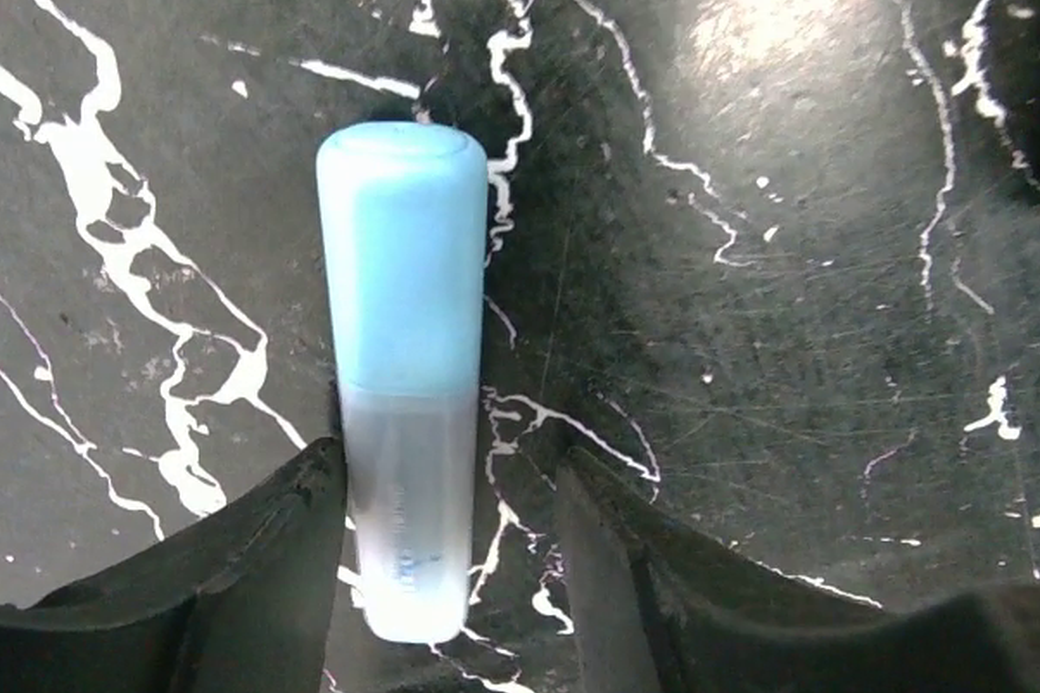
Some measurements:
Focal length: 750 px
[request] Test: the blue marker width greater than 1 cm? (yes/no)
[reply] yes
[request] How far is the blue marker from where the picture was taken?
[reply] 11 cm
